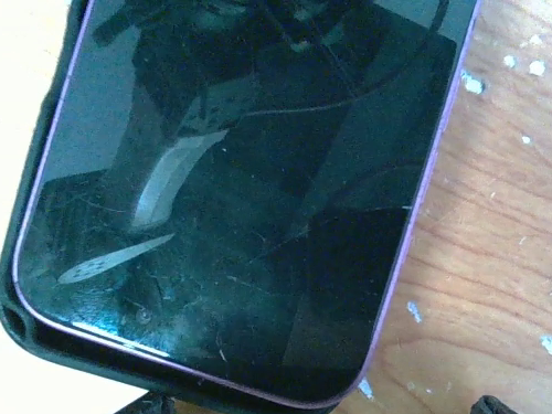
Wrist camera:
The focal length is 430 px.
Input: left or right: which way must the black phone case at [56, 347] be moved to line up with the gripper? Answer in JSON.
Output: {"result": "right"}
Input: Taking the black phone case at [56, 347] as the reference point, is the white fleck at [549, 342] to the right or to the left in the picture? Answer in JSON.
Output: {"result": "right"}
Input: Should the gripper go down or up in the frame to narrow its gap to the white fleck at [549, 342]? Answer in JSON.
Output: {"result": "up"}
